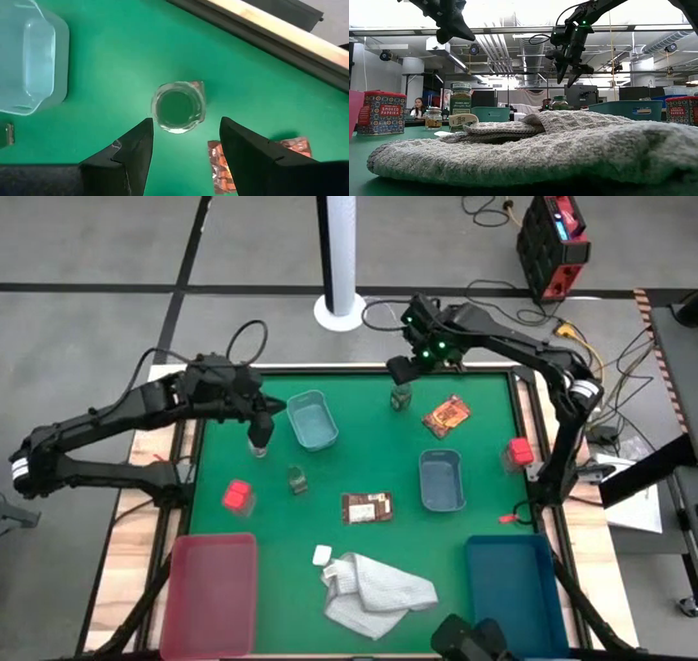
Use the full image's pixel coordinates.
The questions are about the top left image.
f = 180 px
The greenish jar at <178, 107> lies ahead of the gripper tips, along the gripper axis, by 1.6in.
